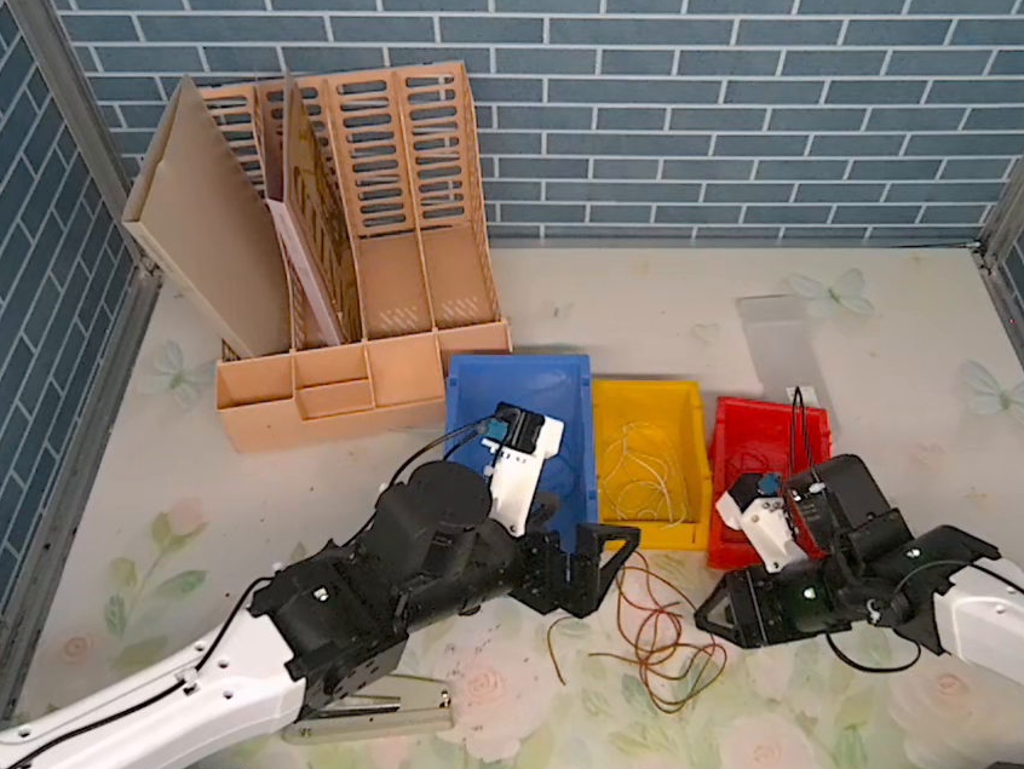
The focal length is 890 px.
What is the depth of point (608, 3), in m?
0.99
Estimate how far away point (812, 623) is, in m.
0.74
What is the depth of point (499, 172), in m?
1.19
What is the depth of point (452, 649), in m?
0.88
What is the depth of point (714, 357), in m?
1.13
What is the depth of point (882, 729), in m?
0.84
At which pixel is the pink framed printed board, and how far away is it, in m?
(305, 217), 0.906 m
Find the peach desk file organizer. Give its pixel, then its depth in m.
(395, 155), 1.119 m
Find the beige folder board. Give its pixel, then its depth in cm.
(195, 196), 99.0 cm
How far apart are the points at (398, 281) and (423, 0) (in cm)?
37.0
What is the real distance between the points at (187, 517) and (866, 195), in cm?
94.9
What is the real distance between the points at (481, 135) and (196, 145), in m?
0.34
